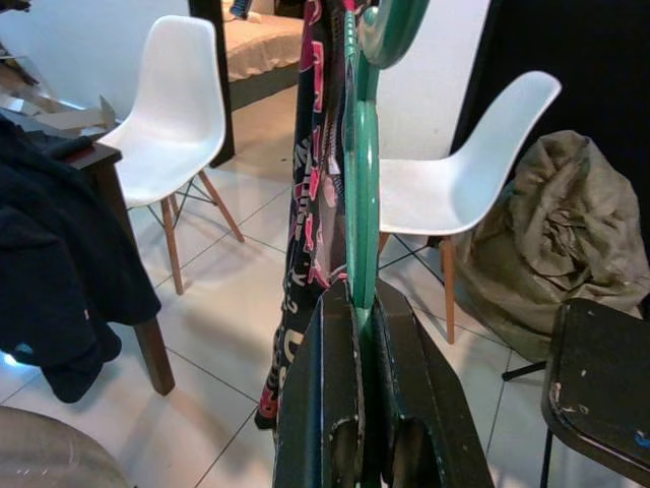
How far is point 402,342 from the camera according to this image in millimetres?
76

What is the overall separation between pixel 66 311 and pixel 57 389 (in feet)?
0.61

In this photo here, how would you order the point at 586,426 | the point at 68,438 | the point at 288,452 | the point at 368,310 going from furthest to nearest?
the point at 586,426, the point at 68,438, the point at 368,310, the point at 288,452

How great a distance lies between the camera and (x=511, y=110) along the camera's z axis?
971mm

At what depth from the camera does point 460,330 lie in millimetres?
1232

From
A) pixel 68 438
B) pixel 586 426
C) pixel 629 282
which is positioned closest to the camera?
pixel 68 438

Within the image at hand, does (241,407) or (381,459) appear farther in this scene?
(241,407)

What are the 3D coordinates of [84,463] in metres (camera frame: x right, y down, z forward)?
(-0.275, 0.260, 0.475)

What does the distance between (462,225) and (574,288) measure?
343 millimetres

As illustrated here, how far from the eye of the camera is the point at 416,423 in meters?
0.06

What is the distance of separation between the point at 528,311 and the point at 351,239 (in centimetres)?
117.0

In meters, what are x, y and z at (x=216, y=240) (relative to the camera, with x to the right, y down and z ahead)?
(-0.390, 0.011, 1.506)

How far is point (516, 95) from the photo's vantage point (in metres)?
0.98

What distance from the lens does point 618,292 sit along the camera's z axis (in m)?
0.99

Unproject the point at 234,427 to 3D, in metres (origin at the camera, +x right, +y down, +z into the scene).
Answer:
(-0.217, 0.459, 0.994)

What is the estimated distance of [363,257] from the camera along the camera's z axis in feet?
0.28

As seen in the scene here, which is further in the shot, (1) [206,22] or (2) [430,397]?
(1) [206,22]

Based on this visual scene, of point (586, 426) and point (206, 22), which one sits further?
point (206, 22)

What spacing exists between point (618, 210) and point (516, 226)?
234 millimetres

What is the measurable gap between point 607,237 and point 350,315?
1.13 metres

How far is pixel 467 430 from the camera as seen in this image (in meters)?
0.07

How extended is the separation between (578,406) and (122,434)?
37.17 inches

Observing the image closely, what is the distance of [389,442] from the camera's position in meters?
0.07
